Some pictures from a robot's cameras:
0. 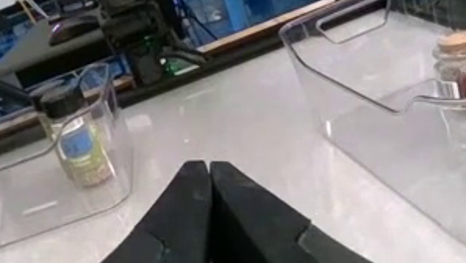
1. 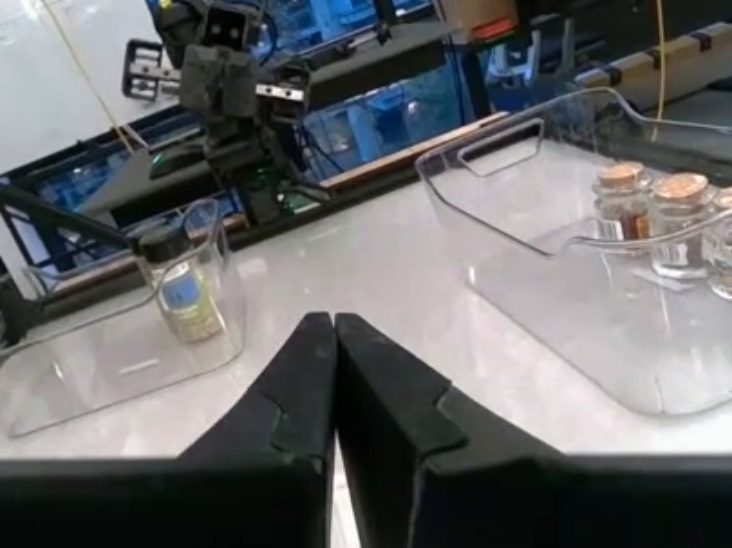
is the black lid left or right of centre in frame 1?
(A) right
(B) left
(B)

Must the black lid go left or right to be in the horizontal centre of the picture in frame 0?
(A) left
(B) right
(B)

